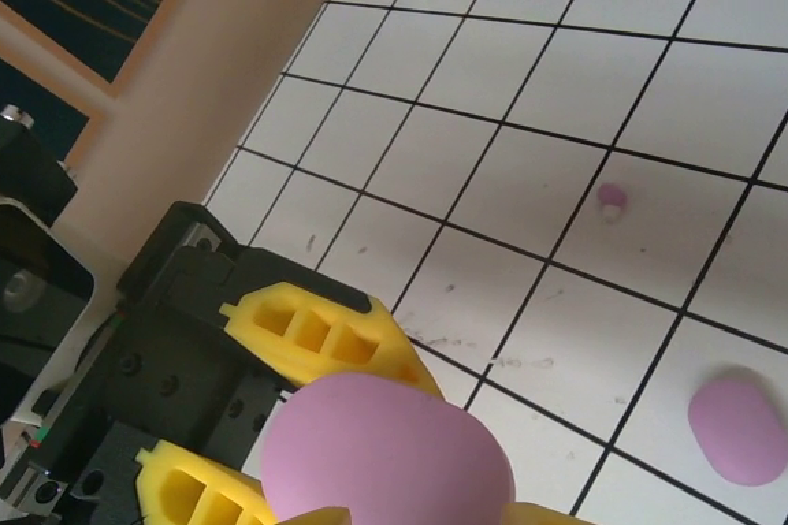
Query: What's the white tile at (580, 349)'s width?
Result: 9.2 cm
Query: What's the camera depth reading for the white tile at (580, 349)?
Result: 37.2 cm
